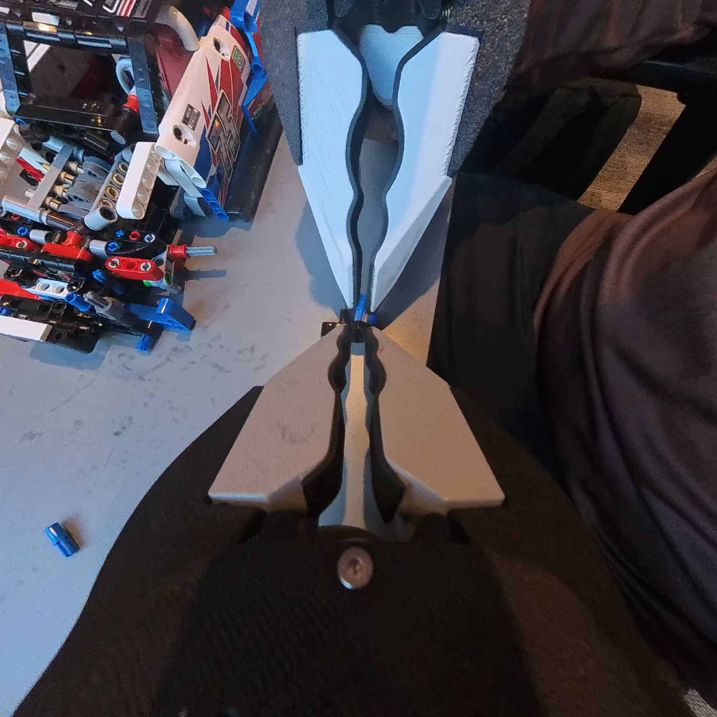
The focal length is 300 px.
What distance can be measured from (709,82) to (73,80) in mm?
444

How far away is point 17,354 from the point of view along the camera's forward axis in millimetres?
160

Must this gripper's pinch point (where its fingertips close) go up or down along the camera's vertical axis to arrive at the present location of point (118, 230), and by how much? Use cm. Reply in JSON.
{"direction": "up", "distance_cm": 4.9}

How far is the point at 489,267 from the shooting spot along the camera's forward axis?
27.5 centimetres

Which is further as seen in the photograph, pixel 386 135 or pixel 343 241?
pixel 386 135

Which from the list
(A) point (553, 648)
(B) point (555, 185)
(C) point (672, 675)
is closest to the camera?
(A) point (553, 648)

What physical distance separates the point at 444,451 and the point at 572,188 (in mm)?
946

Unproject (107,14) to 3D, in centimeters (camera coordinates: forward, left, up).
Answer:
(13.3, 11.1, 15.2)

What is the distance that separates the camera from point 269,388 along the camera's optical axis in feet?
0.309

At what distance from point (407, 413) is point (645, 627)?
0.862 feet

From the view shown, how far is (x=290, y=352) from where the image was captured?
0.163 m

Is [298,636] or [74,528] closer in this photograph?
[298,636]

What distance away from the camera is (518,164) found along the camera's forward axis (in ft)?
2.280

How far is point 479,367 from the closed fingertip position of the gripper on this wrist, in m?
0.142

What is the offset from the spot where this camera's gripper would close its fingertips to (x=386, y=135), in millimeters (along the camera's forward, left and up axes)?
(12, -15, 107)

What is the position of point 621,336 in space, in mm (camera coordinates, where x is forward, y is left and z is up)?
(181, -158, 13)

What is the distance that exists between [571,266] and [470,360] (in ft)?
0.397

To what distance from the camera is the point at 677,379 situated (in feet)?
0.509

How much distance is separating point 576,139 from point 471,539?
2.885 ft

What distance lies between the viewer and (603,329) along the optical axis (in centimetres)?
19.0

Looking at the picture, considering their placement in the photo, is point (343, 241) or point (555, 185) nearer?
point (343, 241)

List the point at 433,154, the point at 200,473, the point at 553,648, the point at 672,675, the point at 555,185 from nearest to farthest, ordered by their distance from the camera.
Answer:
the point at 553,648 < the point at 200,473 < the point at 433,154 < the point at 672,675 < the point at 555,185

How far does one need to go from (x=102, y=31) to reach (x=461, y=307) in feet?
0.865

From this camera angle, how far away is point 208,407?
15.4cm

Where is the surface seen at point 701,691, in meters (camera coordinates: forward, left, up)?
(0.199, -0.227, -0.220)

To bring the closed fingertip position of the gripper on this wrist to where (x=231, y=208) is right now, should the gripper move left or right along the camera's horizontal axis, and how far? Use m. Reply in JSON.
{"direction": "left", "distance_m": 0.075}

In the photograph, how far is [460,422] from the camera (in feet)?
0.272
